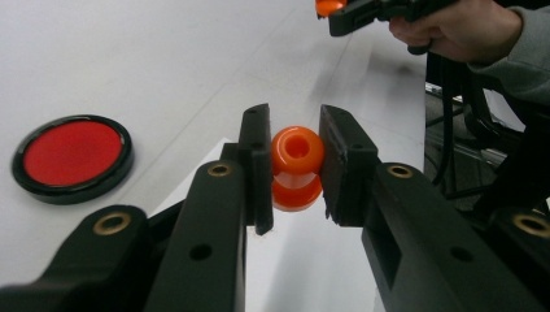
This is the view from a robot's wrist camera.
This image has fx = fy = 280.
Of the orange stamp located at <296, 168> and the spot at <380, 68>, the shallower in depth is the orange stamp located at <296, 168>.
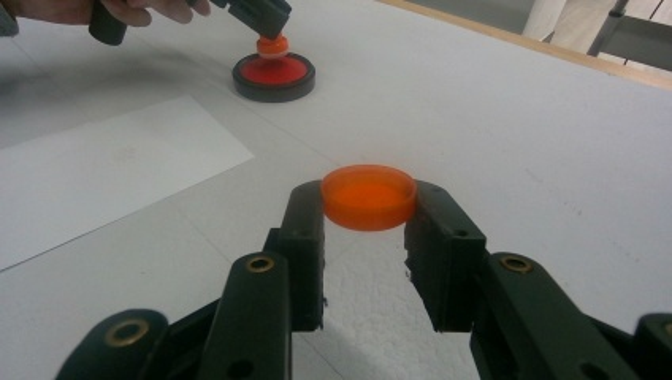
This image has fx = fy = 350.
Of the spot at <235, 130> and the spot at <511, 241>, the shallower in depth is the spot at <511, 241>.
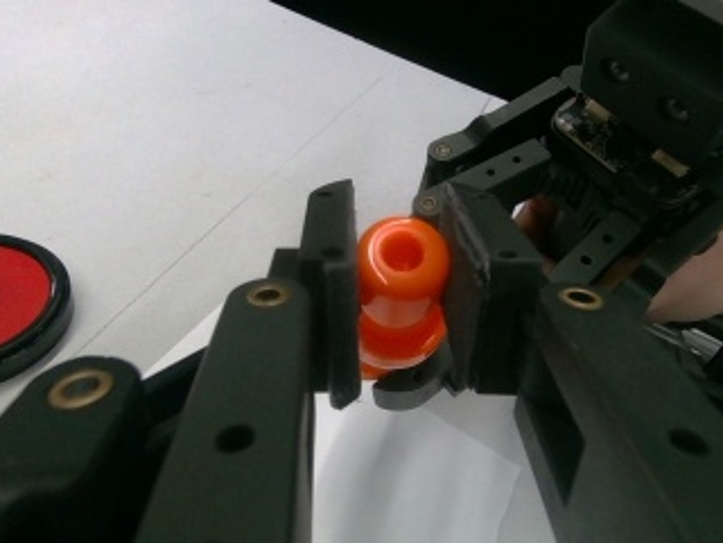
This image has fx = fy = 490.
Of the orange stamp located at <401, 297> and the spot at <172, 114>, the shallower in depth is the orange stamp located at <401, 297>.
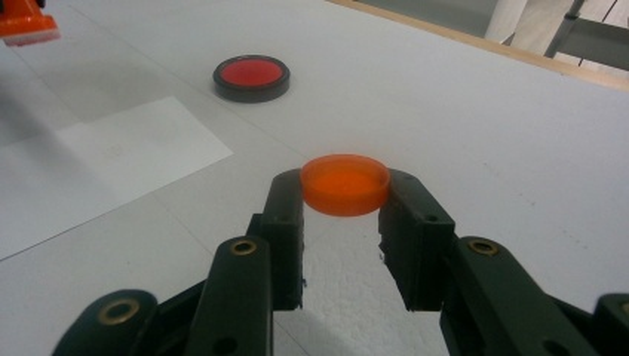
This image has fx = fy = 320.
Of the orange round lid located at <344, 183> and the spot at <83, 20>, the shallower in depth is the orange round lid located at <344, 183>.
